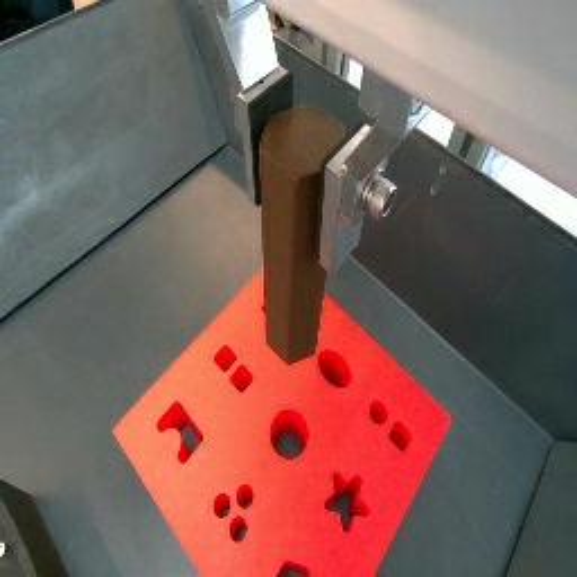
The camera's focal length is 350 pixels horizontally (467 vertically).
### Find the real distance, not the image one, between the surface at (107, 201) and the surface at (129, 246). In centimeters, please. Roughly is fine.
6 centimeters.

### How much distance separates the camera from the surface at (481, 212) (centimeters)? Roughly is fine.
32 centimeters.

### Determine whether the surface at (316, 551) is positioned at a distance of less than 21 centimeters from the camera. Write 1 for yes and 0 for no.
0

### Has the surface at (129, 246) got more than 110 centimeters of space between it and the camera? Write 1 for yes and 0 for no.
0

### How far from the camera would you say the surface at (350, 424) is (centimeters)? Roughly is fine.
33 centimeters.

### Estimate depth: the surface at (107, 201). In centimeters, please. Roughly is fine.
48 centimeters.

